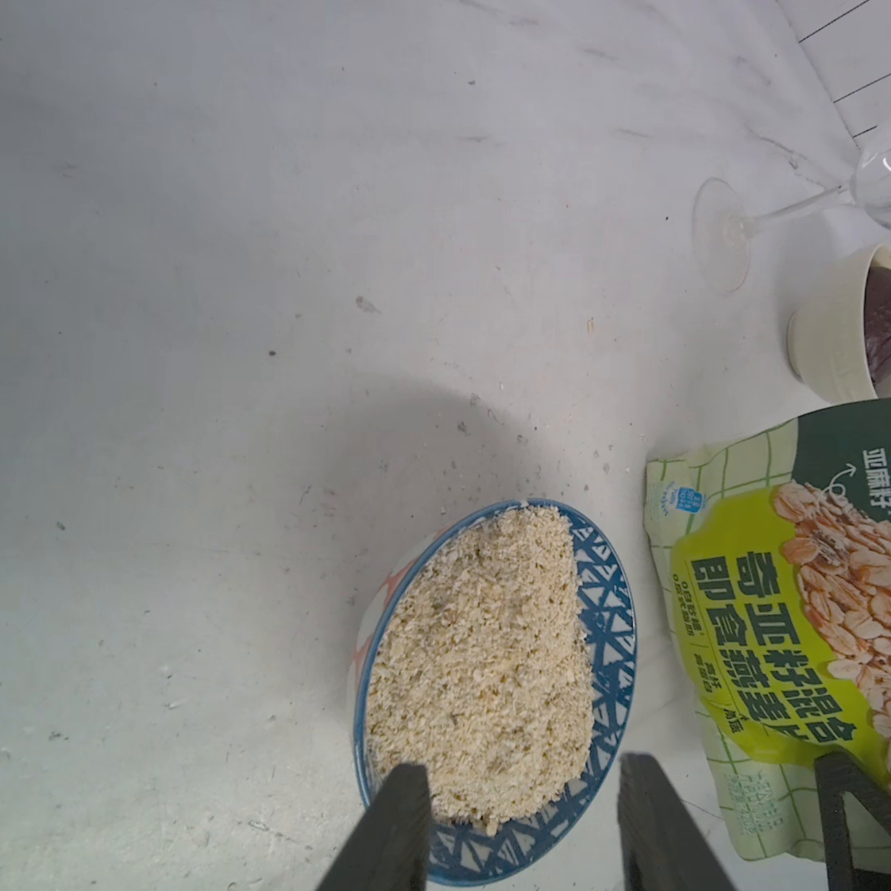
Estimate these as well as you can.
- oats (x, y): column 483, row 661
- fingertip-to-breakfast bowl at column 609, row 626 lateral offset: 47 mm to the right
